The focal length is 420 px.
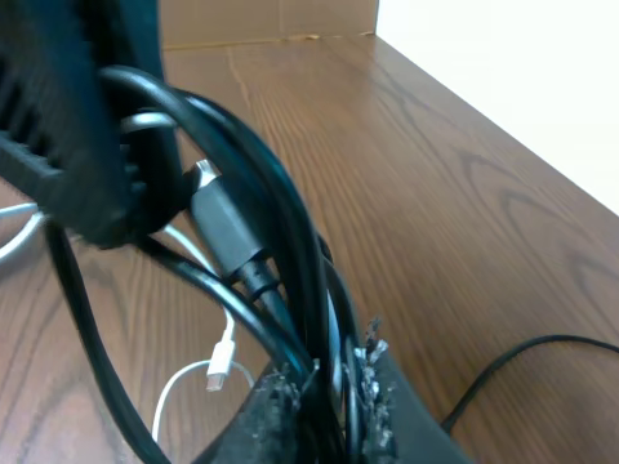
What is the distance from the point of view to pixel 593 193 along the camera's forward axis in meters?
0.493

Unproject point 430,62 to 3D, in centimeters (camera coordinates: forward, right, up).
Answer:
(76.0, 22.3, 31.2)

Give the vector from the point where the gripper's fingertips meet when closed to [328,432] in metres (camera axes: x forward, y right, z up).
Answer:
(-0.010, 0.001, -0.007)

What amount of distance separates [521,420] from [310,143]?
41.1 cm

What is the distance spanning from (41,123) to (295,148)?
19.64 inches

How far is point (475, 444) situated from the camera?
11.14 inches

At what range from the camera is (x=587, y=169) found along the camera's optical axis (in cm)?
49.4

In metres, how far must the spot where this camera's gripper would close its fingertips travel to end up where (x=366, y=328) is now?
0.261

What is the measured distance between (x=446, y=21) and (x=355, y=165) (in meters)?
0.357

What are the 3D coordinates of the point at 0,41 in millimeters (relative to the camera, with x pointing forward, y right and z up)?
(71, -52, 32)

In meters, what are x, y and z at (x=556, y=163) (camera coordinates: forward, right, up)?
(0.535, 0.324, 0.090)

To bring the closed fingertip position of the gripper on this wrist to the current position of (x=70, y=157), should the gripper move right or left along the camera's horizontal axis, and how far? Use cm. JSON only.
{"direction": "left", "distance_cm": 4.6}

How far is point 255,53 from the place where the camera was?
32.55 inches

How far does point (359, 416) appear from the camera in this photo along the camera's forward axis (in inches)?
2.70

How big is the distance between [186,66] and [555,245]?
676 millimetres

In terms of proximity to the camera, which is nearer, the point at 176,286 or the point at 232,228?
the point at 232,228

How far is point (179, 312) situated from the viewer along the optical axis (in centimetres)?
36.5

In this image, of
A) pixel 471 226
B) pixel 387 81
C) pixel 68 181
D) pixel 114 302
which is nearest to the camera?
pixel 68 181

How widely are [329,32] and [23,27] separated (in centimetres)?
93.6

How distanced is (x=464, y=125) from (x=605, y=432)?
1.477 ft

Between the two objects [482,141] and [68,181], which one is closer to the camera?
[68,181]

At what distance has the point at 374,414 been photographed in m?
0.067

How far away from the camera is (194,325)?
35.5 centimetres

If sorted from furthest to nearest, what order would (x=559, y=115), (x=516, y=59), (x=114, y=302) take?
(x=516, y=59), (x=559, y=115), (x=114, y=302)

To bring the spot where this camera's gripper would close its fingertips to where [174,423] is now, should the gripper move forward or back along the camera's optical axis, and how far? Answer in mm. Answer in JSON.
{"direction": "forward", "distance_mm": 199}

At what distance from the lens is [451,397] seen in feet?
1.011

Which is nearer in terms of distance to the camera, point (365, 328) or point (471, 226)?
point (365, 328)
